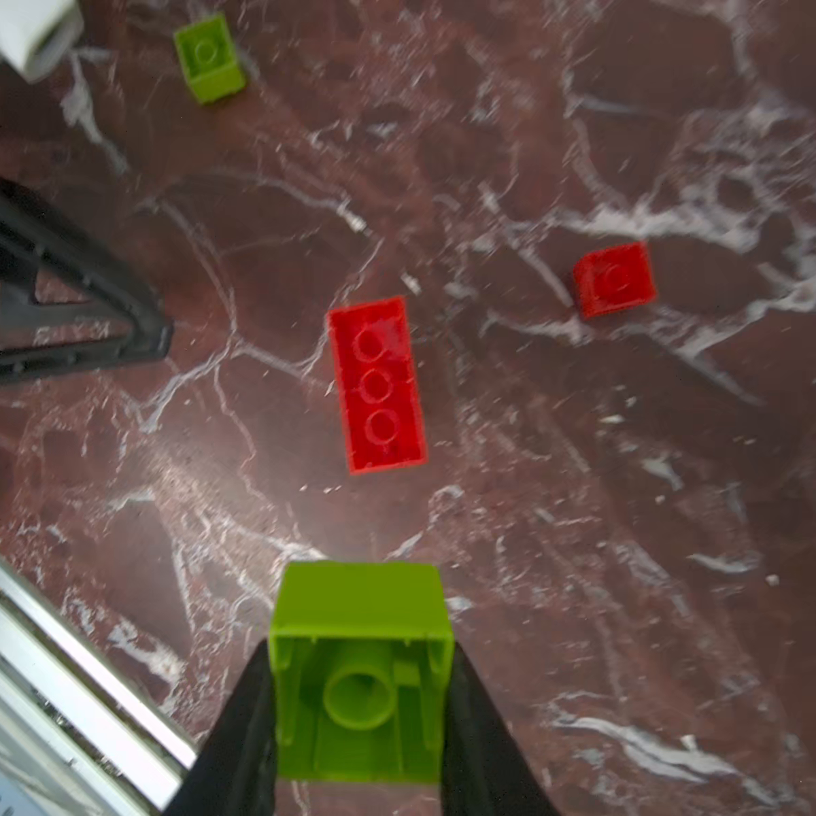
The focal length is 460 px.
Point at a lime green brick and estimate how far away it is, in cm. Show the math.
Position in the image: (360, 641)
Endpoints: (272, 670), (450, 674)
Apparent size = sqrt((450 - 272)^2 + (674 - 670)^2) = 178 px
Physical size ≈ 3.3 cm
Distance from the camera = focal length * physical size / apparent size = 460 * 3.3 / 178 = 8.5 cm
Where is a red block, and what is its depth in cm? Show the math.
Position in the image: (368, 330)
Endpoints: (339, 391), (415, 380)
Apparent size = sqrt((415 - 339)^2 + (391 - 380)^2) = 77 px
Physical size ≈ 3.2 cm
Distance from the camera = focal length * physical size / apparent size = 460 * 3.2 / 77 = 19.1 cm
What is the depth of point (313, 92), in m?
0.295
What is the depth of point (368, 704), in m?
0.085
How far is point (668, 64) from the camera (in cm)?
27.9
